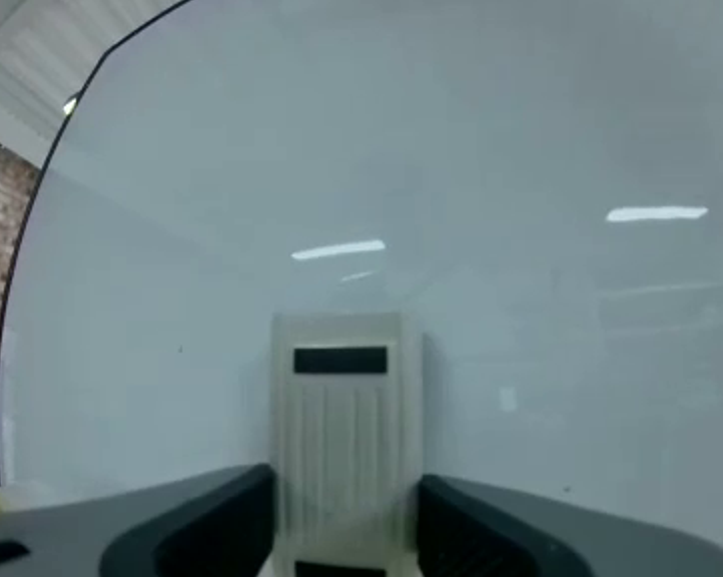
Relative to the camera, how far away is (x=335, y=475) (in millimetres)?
86

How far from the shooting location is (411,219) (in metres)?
0.148

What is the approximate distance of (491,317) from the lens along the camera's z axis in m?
0.126

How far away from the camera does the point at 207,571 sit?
4.9cm

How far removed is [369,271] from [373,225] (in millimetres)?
24

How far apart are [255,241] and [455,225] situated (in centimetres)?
10.9

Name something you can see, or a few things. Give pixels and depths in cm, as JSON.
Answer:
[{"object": "eraser", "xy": [347, 459], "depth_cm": 8.6}, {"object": "whiteboard", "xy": [611, 171], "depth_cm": 13.2}]

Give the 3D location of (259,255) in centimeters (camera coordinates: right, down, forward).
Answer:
(-5.7, -1.9, 16.4)

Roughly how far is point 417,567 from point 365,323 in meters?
0.089

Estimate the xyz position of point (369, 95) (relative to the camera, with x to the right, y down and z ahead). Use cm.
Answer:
(0.6, -12.5, 18.0)

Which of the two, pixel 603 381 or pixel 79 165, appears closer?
pixel 603 381

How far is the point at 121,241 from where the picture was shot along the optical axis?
200mm

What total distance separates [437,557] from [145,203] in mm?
278

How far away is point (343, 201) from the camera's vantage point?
159 millimetres

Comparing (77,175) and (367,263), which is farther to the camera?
(77,175)

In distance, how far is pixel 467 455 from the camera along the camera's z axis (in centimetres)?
11.4

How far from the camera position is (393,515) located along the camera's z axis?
8.3 centimetres

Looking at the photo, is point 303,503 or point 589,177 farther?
point 589,177
